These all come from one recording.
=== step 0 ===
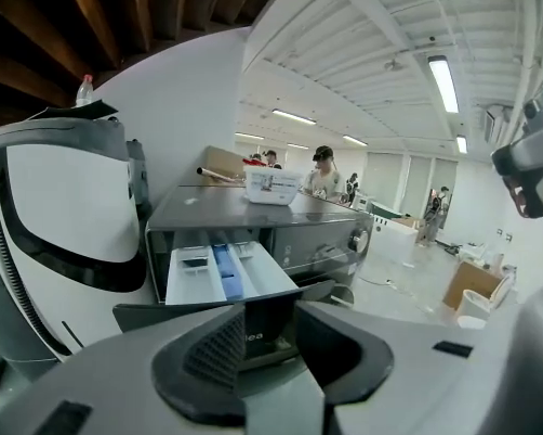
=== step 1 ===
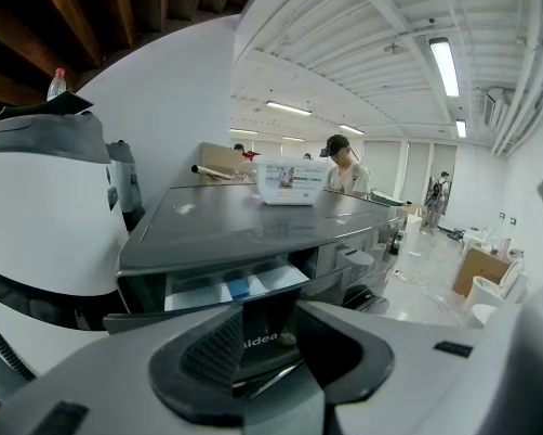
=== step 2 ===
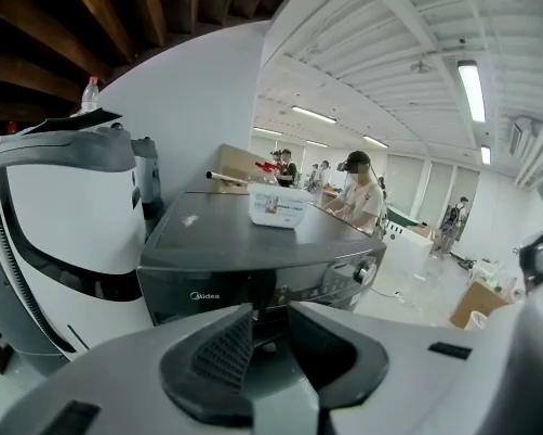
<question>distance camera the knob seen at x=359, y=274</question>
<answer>1.2 feet</answer>
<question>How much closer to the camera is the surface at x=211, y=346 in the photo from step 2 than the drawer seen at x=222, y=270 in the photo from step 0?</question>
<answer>0.6 feet</answer>
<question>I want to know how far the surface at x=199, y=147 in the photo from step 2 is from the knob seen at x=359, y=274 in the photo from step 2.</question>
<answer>5.0 feet</answer>
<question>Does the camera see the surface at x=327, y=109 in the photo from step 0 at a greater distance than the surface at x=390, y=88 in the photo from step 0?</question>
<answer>yes</answer>
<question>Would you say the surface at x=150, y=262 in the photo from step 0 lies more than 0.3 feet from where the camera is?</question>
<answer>yes</answer>
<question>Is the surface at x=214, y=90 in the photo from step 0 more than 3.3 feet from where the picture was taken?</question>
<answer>yes</answer>
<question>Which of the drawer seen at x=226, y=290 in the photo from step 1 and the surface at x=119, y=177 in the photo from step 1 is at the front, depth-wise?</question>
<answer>the drawer seen at x=226, y=290 in the photo from step 1</answer>
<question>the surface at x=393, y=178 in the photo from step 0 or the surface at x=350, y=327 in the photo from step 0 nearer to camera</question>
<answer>the surface at x=350, y=327 in the photo from step 0</answer>
